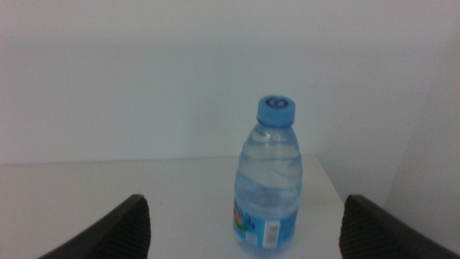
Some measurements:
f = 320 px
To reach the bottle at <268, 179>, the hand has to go right.
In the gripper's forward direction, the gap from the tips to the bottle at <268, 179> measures 0.16 meters.
